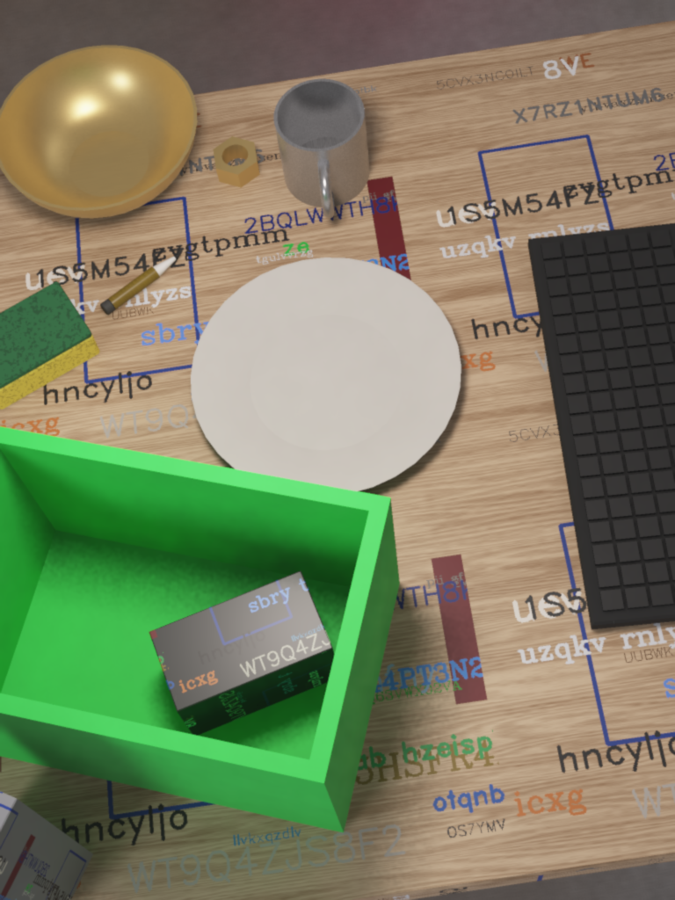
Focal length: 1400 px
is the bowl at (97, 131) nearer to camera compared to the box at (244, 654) No.
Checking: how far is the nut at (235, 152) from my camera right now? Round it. It's 1.3 m away.
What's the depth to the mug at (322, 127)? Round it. Somewhere near 1.3 m.
